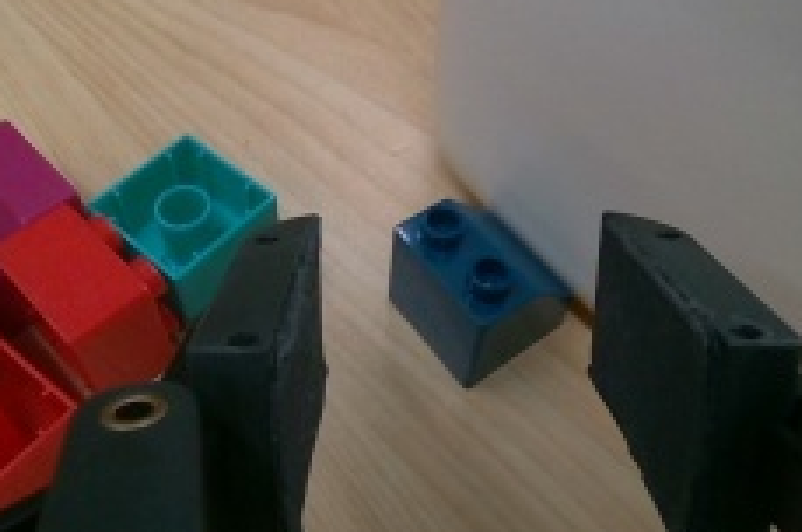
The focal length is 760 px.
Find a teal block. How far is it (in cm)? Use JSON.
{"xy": [183, 211], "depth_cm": 18.4}
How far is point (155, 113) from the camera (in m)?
0.225
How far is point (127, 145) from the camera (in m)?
0.218
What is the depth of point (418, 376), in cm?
17.9
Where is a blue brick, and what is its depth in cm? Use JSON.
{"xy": [478, 295], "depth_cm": 16.4}
